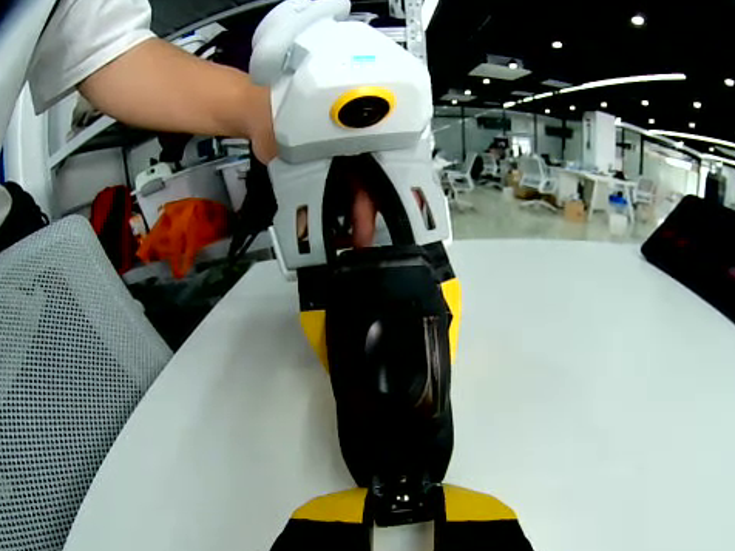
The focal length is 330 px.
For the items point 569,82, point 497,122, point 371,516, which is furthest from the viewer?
point 497,122

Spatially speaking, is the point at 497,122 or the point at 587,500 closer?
the point at 587,500

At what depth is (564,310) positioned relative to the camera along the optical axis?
24.5 centimetres

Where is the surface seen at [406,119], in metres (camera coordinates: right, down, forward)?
(0.015, -0.070, 0.132)

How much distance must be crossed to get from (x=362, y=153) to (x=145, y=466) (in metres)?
0.22

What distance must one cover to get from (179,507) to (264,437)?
6.4 cm

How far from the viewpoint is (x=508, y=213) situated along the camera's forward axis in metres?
3.68

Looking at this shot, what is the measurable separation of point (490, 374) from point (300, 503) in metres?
0.14

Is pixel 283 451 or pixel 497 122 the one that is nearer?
pixel 283 451

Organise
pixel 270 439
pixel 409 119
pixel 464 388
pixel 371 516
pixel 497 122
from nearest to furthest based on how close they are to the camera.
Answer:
1. pixel 371 516
2. pixel 409 119
3. pixel 270 439
4. pixel 464 388
5. pixel 497 122

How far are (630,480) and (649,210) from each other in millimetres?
4893

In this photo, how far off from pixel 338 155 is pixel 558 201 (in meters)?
4.48

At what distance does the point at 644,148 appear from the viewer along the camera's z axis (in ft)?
11.39

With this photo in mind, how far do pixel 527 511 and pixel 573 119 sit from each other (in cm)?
590.3

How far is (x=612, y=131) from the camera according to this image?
3695 mm

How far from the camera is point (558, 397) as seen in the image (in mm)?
156

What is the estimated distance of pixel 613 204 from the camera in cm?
338.6

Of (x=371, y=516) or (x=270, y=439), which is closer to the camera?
(x=371, y=516)

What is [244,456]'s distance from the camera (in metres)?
0.15

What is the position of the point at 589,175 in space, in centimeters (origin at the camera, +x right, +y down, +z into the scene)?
(284.6, -146.2, 347.7)

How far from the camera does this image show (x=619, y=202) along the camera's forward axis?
3332 millimetres

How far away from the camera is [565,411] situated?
0.14 meters

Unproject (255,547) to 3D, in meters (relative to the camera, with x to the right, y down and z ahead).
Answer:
(-0.052, 0.110, 0.096)
